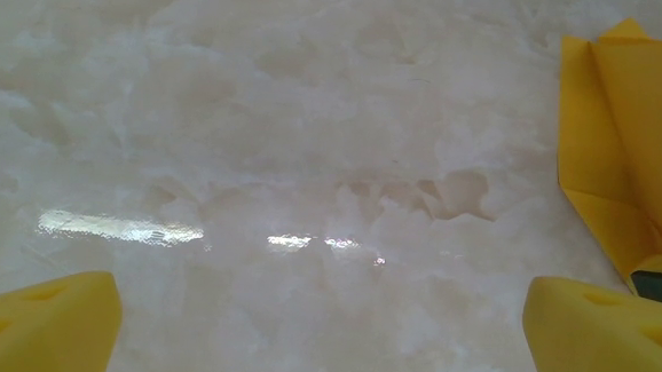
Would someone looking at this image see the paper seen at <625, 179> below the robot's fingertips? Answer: nope
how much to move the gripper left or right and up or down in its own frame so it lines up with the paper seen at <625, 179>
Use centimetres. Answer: 17.4 cm to the right, 6.4 cm down
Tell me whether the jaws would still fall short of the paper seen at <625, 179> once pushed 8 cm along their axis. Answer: yep
